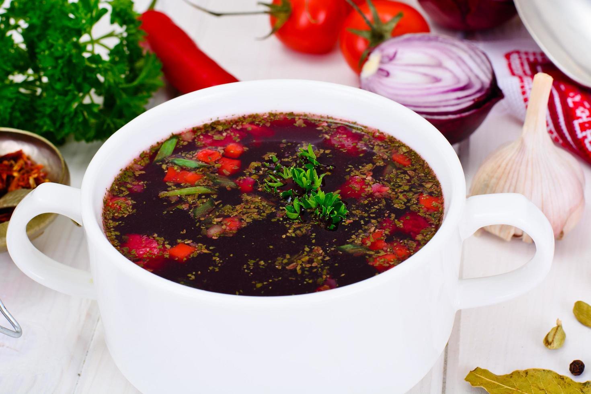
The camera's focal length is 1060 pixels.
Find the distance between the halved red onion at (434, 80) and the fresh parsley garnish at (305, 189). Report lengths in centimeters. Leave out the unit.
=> 12.5
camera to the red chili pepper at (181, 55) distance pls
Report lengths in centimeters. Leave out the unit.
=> 50.5
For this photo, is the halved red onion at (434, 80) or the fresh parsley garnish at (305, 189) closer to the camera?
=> fresh parsley garnish
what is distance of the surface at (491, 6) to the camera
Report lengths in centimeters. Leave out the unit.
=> 51.5
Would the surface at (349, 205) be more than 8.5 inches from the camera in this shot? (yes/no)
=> Yes.
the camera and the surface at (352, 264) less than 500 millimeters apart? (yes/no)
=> Yes.
